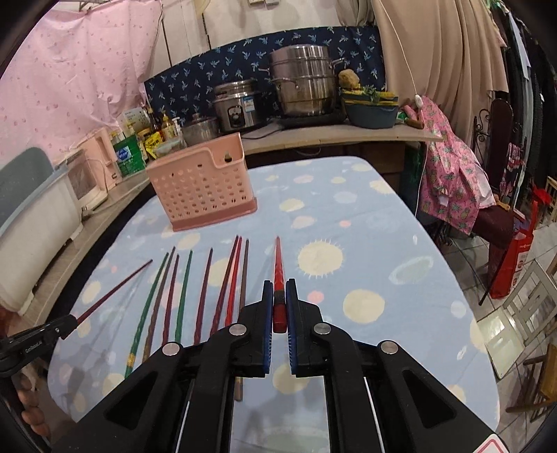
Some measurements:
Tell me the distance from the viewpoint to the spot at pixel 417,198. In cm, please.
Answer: 81.9 centimetres.
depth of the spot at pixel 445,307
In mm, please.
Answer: 183 millimetres.
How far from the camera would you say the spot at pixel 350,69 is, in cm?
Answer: 75.9 centimetres.
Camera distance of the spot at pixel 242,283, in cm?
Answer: 27.3 centimetres.
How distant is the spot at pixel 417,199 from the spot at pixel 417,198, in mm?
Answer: 5 millimetres.
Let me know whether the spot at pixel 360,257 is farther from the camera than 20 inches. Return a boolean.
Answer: False
